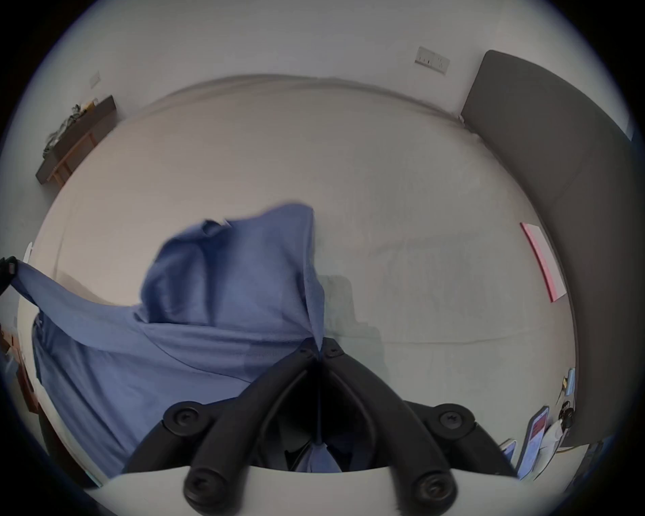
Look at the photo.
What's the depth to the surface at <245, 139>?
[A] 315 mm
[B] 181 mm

[A] 315 mm

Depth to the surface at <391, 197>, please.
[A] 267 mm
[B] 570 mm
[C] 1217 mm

[A] 267 mm

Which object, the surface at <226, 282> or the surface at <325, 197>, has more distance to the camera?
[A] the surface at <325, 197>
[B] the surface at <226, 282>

[A] the surface at <325, 197>

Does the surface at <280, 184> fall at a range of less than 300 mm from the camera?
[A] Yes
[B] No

[A] Yes

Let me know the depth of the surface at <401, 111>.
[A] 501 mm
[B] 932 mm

[A] 501 mm

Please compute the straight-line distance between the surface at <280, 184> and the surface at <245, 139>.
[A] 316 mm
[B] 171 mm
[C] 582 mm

[B] 171 mm

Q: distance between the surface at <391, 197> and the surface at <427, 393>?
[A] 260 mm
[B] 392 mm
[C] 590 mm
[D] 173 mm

[A] 260 mm

